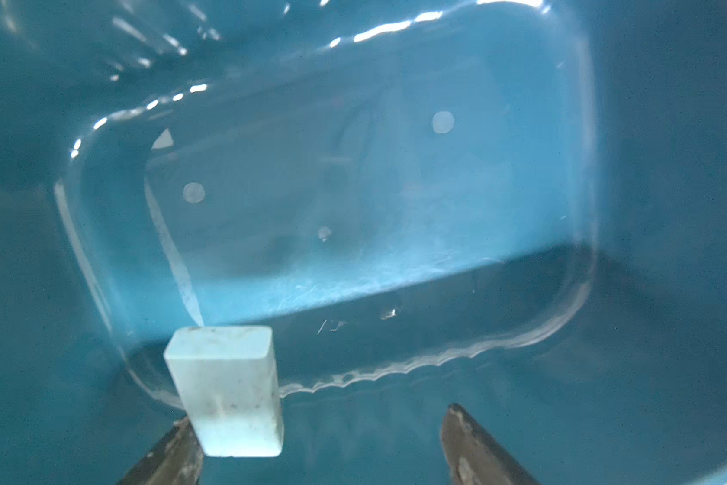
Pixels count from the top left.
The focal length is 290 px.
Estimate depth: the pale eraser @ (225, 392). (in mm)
approximately 77 mm

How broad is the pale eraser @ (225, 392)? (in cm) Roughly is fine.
approximately 3 cm

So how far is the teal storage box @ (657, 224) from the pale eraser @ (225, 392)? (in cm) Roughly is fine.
approximately 15 cm

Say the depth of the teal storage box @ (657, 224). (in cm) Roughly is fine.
approximately 10 cm

